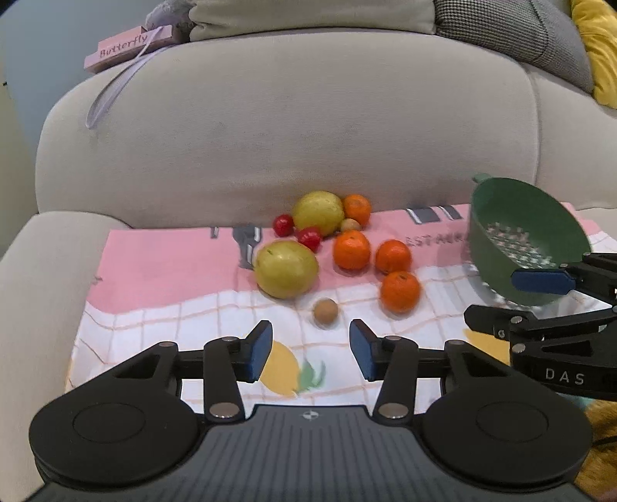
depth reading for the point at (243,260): 13.4 inches
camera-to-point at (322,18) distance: 12.4 inches
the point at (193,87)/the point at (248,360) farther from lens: the point at (193,87)
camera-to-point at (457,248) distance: 13.7 inches
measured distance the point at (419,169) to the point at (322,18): 10.8 inches
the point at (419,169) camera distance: 15.5 inches
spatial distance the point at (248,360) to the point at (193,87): 15.0 inches
